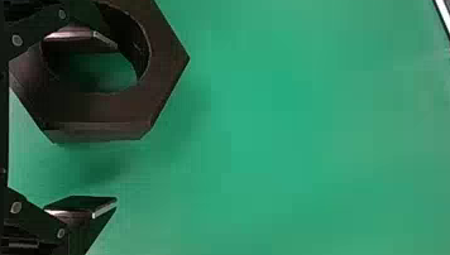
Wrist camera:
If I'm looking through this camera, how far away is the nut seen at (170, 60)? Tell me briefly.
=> It's about 0.163m away.
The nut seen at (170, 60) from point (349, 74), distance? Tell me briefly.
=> That's roughly 0.219m.
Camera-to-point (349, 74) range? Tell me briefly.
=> It's 0.297m away.
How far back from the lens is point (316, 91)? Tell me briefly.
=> 0.271m from the camera.
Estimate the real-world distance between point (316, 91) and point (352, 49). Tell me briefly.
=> ~0.085m
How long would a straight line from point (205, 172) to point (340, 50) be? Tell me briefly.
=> Looks like 0.208m.
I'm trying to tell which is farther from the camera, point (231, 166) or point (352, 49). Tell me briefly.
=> Point (352, 49) is farther.
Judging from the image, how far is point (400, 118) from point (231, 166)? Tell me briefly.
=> 0.240m or so.
